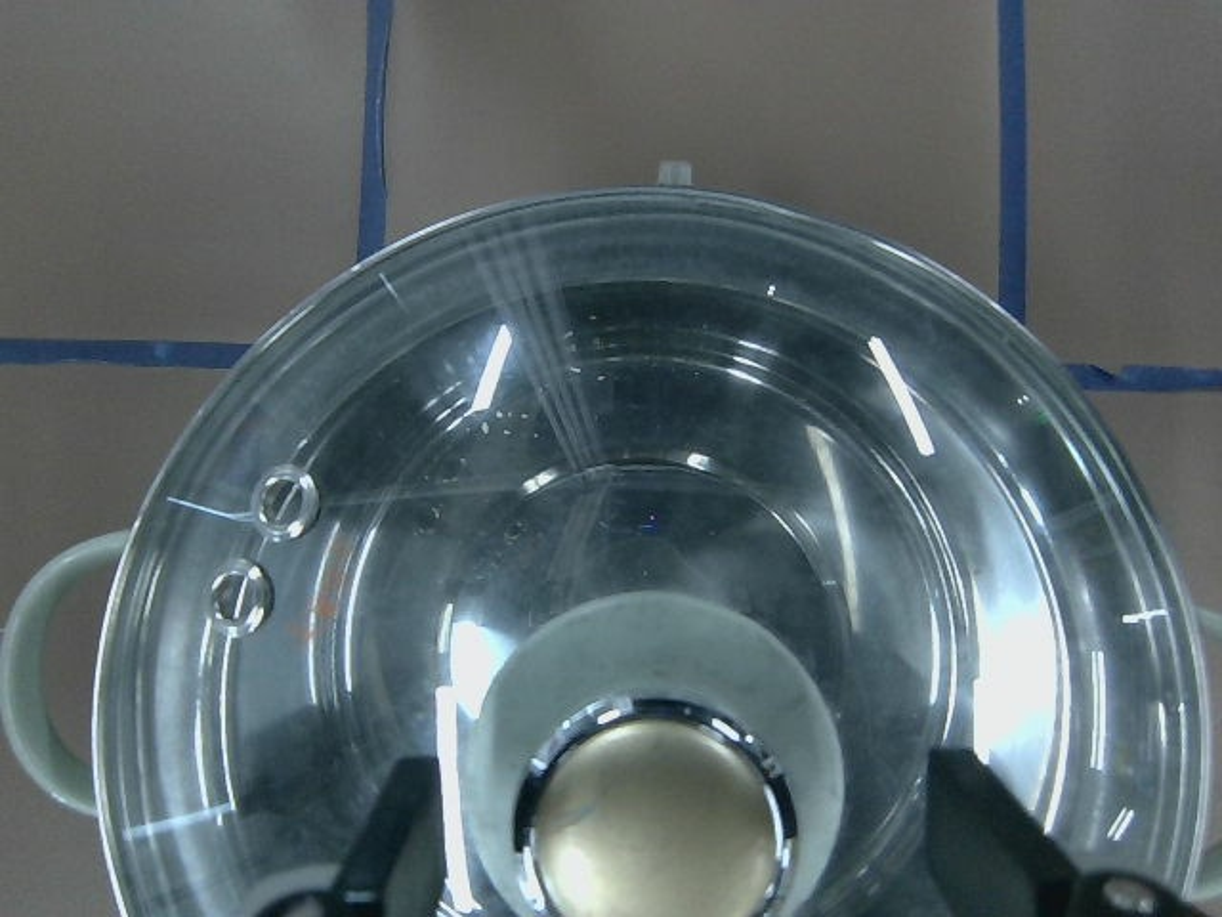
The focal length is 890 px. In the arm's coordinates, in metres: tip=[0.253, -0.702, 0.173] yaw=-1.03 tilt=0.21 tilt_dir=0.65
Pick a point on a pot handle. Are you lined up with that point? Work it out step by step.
Pot handle: pixel (41, 749)
Where the gripper would land: (680, 778)
Error right in the image ≈ -0.149 m
Error up in the image ≈ -0.004 m
Image right, in the arm's axes = (cos(yaw), sin(yaw)) = (cos(-1.03), sin(-1.03)) = (0.515, -0.857)
Image up, in the arm's axes = (-sin(yaw), cos(yaw)) = (0.857, 0.515)
Move = error right · image right + error up · image up = -0.149 · (0.515, -0.857) + (-0.004) · (0.857, 0.515) = (-0.080, 0.126) m
Goal = tip + move = (0.253, -0.702) + (-0.080, 0.126) = (0.173, -0.576) m
Length of the move = √((-0.080)² + 0.126²) = 0.149 m
Lined up (within 0.02 m)? 0.149 ≥ 0.02, so no
